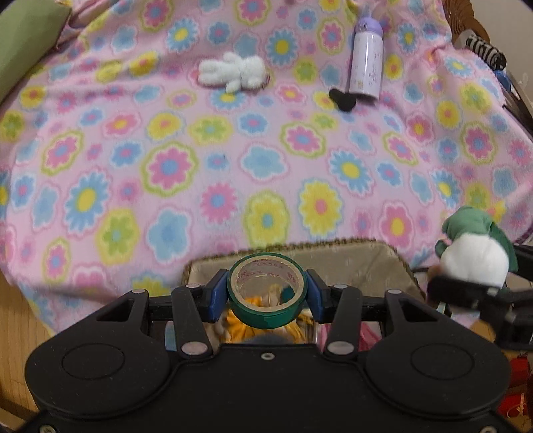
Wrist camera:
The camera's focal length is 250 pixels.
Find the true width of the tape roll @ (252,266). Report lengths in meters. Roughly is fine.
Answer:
0.04 meters
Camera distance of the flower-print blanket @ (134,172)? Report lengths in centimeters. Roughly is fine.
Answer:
25 centimeters
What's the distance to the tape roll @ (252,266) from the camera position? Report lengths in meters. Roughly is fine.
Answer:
0.15 meters
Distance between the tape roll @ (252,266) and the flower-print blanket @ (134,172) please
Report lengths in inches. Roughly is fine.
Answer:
8 inches
